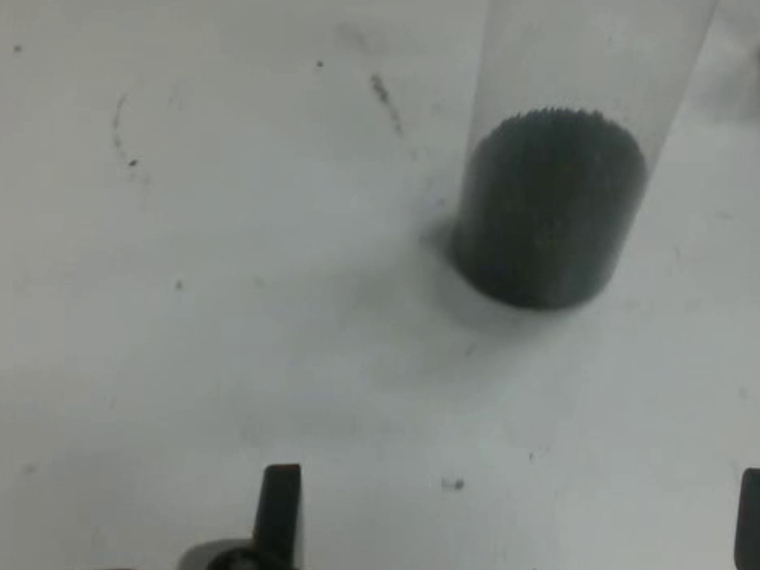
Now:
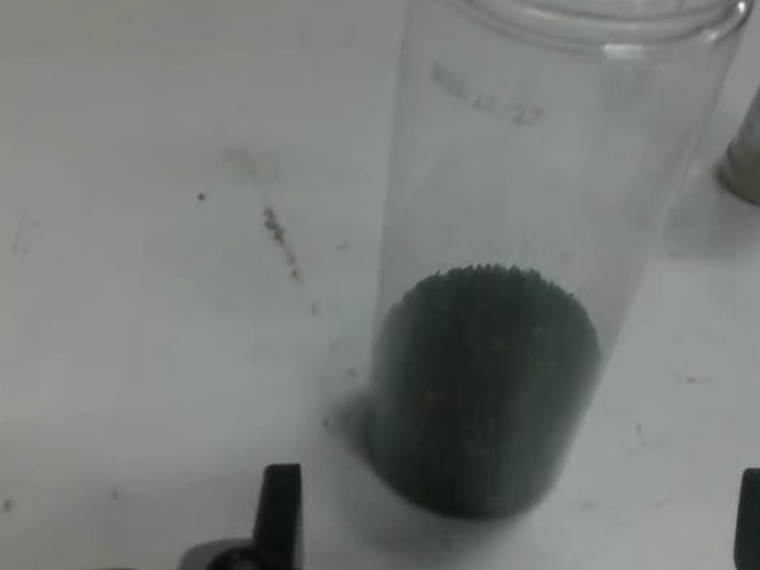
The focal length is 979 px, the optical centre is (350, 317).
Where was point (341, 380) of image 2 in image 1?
[434, 208]
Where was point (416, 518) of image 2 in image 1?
[493, 308]
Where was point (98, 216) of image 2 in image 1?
[235, 78]
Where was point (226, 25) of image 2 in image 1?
out of view
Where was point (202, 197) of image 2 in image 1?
[320, 64]
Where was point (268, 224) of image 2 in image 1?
[375, 88]
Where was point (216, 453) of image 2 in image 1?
[336, 257]
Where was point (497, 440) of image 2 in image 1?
[561, 237]
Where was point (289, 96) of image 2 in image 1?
out of view
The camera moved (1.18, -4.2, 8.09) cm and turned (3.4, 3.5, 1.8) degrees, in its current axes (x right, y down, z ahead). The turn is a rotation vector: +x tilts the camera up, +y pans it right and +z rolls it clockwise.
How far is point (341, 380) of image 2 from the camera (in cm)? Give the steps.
In image 1: (434, 208)
Lens distortion: small
With the camera's turn undone = (434, 208) rotated by (-3.4, -3.5, -1.8) degrees = (371, 265)
Parallax in y = 265 − 380 = -115 px
Pixels from centre = 265 − 317 = -52 px
Depth = (focal length × move down − pixels from centre × move ahead) ÷ parallax = (979 × (-4.2) − (-52) × 8.09) ÷ (-115) = (-4111.8 − (-420.68)) ÷ (-115) = -3691.12 ÷ (-115) = 32.1 cm
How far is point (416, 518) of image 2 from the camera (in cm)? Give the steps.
In image 1: (493, 308)
Lens distortion: small
With the camera's turn undone = (493, 308) rotated by (-3.4, -3.5, -1.8) degrees = (433, 362)
Parallax in y = 362 − 518 = -156 px
Pixels from centre = 362 − 317 = 45 px
Depth = (focal length × move down − pixels from centre × move ahead) ÷ parallax = (979 × (-4.2) − 45 × 8.09) ÷ (-156) = (-4111.8 − 364.05) ÷ (-156) = -4475.85 ÷ (-156) = 28.7 cm
